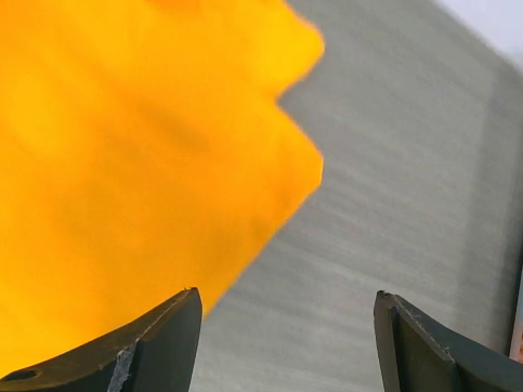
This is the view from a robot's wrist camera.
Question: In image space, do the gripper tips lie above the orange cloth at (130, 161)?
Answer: No.

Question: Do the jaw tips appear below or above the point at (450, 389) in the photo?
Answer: Above.

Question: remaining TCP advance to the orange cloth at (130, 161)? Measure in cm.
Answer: Around 9 centimeters.

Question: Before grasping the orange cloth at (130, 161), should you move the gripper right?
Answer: No.

